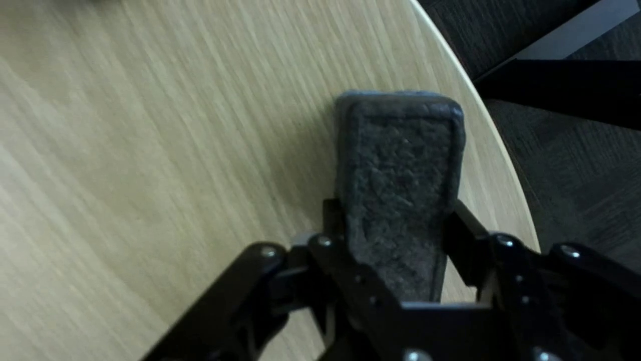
Give the pixel coordinates of a black bar. Write n/a for anything that's not in the picture. -> [560, 90]
Quick one: depth of the table @ [176, 176] (centimetres)? Write n/a for anything that's not in the picture. -> 17.2 cm
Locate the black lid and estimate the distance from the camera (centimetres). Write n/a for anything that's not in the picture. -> n/a
How far does the camera sit from point [403, 311] (centimetres)? -> 8.4 cm
